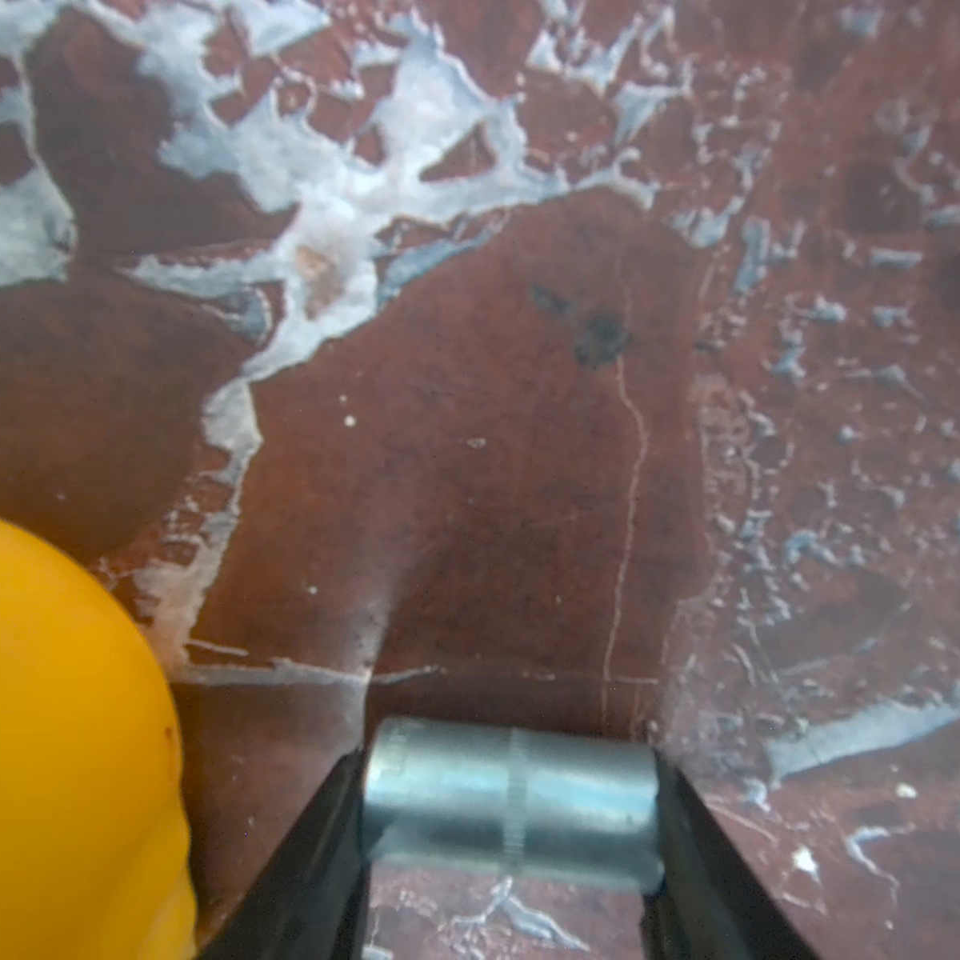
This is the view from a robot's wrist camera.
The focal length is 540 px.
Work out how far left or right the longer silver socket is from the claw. 0.002 meters right
